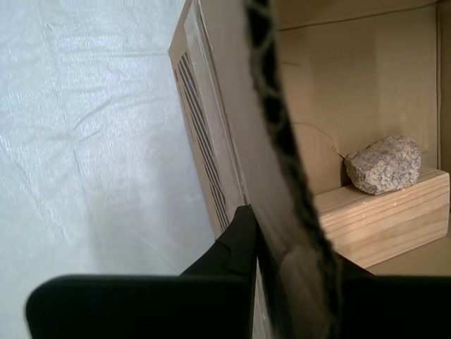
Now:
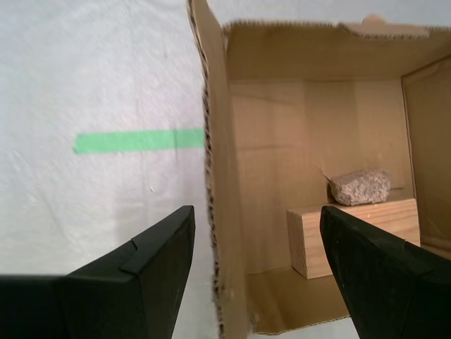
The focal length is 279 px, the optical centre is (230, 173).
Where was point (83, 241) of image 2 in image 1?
[38, 183]
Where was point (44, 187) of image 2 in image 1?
out of view
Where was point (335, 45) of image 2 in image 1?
out of view
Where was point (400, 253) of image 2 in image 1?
on the gripper
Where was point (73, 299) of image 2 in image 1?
on the gripper
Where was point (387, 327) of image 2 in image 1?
on the gripper
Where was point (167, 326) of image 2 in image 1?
on the gripper
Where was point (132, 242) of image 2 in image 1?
on the gripper
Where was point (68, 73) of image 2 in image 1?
out of view
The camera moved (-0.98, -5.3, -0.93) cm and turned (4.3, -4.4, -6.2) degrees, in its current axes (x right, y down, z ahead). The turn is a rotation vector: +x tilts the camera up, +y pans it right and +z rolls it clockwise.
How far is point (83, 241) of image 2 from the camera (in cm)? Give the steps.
Same point in image 1: (38, 183)
Lens distortion: small
With the camera's turn undone = (38, 183) rotated by (-4.3, 4.4, 6.2) degrees = (67, 184)
Parallax in y = 184 - 241 = -57 px
Pixels from centre = 184 - 173 = 11 px
Depth = (focal length * move down - pixels from centre * move ahead) / parallax = (279 * (-5.3) - 11 * (-0.93)) / (-57) = (-1478.7 - (-10.23)) / (-57) = -1468.47 / (-57) = 25.8 cm
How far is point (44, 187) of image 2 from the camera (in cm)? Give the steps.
Same point in image 1: out of view, so can't triangulate
Depth by eye ≈ 25.5 cm
